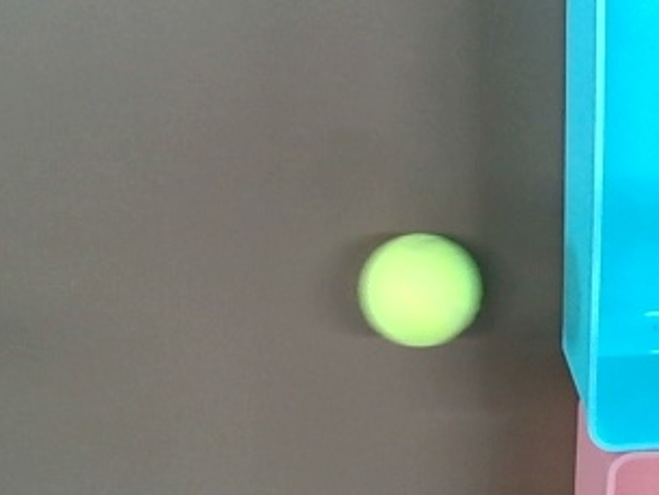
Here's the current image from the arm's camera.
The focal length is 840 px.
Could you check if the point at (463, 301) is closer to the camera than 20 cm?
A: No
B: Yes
A
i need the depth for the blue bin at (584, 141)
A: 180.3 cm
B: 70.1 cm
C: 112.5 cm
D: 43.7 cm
D
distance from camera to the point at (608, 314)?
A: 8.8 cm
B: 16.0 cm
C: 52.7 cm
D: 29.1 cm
C
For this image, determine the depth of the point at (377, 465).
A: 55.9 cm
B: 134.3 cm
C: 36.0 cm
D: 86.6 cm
A
